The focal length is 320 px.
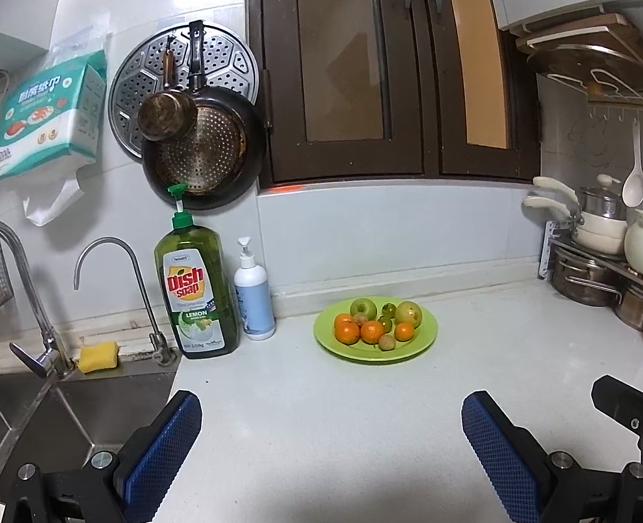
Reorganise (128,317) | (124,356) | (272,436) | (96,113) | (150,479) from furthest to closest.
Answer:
1. (128,317)
2. (124,356)
3. (96,113)
4. (272,436)
5. (150,479)

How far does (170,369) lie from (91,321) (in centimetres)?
26.5

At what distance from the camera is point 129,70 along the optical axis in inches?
17.30

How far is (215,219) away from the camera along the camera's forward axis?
571 mm

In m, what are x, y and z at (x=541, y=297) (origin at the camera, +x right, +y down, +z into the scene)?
(0.537, 0.071, 0.633)

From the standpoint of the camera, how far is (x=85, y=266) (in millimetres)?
538

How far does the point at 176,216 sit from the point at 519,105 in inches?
34.12

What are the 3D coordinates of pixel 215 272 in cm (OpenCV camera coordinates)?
(-16.8, 1.5, 48.5)

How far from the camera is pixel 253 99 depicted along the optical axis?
509mm

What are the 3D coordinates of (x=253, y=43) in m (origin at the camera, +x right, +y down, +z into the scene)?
(-0.143, -0.459, 0.535)

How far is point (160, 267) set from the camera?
1.492ft

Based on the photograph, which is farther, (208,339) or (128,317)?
(128,317)

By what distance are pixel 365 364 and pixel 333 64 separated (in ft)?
2.00

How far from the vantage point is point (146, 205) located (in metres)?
0.53

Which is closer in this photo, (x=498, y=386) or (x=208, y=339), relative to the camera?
(x=498, y=386)

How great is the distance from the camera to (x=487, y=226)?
0.68 meters

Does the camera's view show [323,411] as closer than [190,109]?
Yes

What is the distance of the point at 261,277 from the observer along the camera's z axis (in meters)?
0.53

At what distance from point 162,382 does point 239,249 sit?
29.3cm

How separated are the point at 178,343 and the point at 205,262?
0.16m

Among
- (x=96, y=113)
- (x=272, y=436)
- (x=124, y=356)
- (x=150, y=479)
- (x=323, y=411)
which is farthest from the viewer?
(x=124, y=356)

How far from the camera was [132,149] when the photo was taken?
0.49 metres

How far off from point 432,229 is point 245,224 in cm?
39.0
